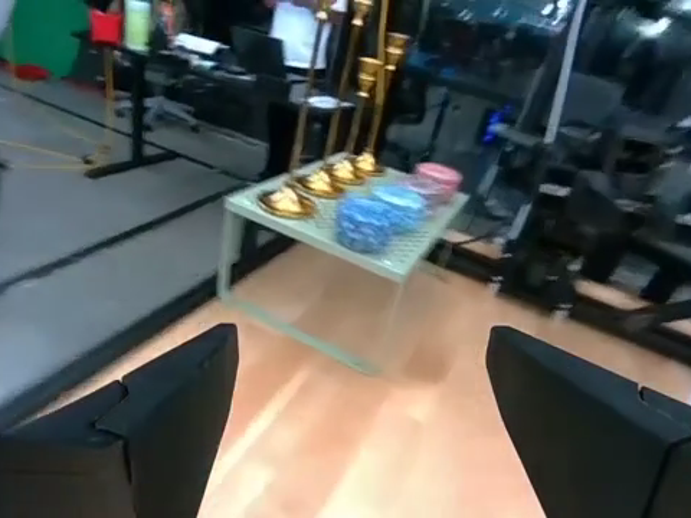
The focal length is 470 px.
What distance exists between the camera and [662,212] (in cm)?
51.1

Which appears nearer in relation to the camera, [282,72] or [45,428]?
[45,428]

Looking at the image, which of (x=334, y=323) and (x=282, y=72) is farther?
(x=282, y=72)

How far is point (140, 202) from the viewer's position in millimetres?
2537

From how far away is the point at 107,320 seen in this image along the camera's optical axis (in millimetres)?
1662

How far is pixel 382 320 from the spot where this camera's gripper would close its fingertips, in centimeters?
51.6

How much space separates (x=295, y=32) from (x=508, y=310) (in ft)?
6.96

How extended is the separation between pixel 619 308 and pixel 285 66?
2032 millimetres

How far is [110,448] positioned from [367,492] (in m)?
0.38

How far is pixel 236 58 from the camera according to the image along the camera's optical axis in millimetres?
2434

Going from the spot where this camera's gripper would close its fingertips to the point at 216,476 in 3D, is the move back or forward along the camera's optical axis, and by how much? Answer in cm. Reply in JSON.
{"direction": "forward", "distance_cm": 25.9}

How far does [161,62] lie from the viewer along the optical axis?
7.271 ft

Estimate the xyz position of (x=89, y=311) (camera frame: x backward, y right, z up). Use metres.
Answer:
(-1.678, -0.955, -0.197)

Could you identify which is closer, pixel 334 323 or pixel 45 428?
pixel 45 428

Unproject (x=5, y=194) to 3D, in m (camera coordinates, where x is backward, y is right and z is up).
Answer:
(-2.243, -1.723, 0.324)

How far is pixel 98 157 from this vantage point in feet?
9.46

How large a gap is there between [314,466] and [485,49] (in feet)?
10.27

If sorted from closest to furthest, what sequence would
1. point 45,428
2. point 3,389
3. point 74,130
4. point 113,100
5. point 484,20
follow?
1. point 45,428
2. point 3,389
3. point 484,20
4. point 74,130
5. point 113,100

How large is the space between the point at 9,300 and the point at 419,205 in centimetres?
172.5

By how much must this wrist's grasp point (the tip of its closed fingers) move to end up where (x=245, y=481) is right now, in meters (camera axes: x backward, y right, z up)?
(-0.262, -0.085, -0.161)

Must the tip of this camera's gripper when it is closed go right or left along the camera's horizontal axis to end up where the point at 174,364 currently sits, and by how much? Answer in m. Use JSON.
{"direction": "left", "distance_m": 0.033}

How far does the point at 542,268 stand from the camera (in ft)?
2.41

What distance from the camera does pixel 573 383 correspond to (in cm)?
7.8

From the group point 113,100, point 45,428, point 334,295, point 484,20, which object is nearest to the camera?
point 45,428

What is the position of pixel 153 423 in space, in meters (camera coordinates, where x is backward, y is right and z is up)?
(-0.063, -0.027, -0.023)

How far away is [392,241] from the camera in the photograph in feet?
1.69

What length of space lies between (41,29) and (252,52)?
114.32 inches
